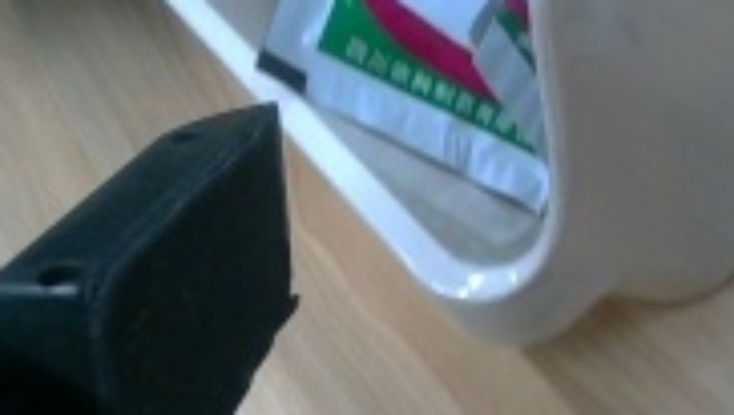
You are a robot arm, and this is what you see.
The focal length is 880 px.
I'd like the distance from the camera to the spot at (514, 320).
135 millimeters.
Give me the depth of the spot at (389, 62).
175 millimeters.
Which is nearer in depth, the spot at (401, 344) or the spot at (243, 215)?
The spot at (243, 215).
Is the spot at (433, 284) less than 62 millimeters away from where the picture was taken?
Nope.
